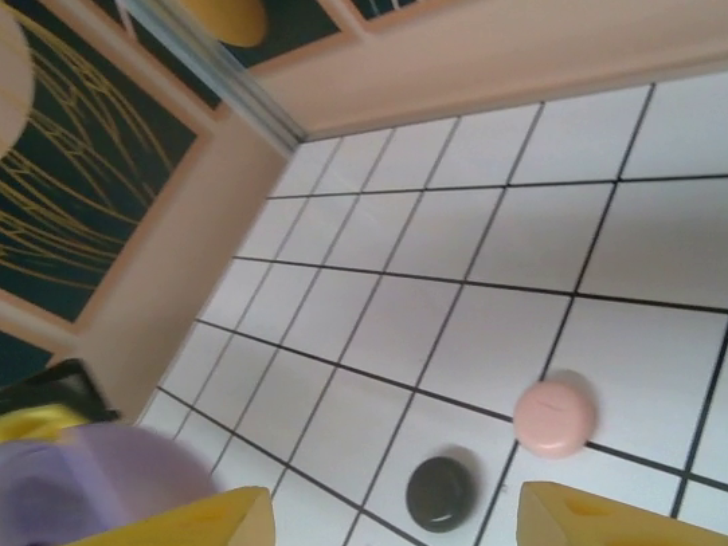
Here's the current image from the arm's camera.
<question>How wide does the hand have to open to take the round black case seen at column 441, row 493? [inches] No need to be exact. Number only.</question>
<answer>2</answer>
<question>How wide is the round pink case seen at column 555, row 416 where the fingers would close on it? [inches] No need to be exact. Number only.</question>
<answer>2</answer>
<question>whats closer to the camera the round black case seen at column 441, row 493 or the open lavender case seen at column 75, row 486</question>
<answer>open lavender case</answer>
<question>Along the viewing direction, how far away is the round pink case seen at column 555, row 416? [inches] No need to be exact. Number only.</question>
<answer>13</answer>
